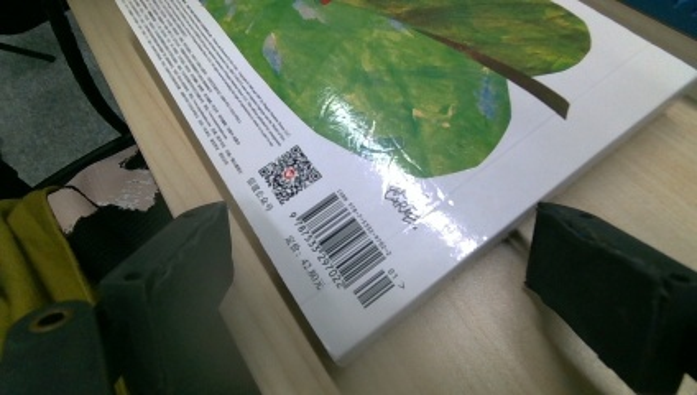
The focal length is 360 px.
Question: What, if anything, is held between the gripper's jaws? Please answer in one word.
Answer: Nothing

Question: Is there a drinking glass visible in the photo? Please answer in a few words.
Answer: No, there is none.

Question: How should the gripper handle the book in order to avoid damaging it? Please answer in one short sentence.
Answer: Grasp it gently and firmly by its edge, without bending the cover or pages.

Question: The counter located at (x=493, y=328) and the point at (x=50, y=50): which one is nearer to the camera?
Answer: The counter located at (x=493, y=328)

